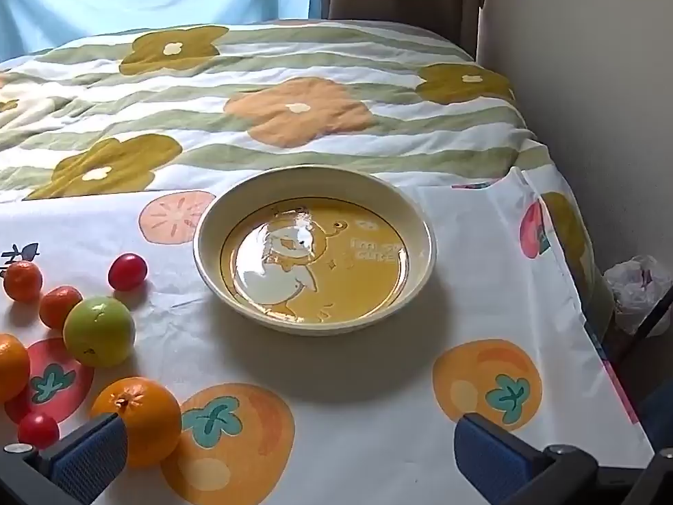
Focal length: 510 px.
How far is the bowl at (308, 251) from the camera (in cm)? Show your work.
Real span ~ 19.7 cm
Edges: (193, 245), (435, 255)
Span in the image = sqrt((435 - 193)**2 + (255 - 245)**2) = 242 px
Depth = focal length * real span / span in the image = 510 * 19.7 / 242 = 41.5 cm
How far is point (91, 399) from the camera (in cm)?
35.7
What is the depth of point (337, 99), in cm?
100.2
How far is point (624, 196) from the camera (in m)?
0.854
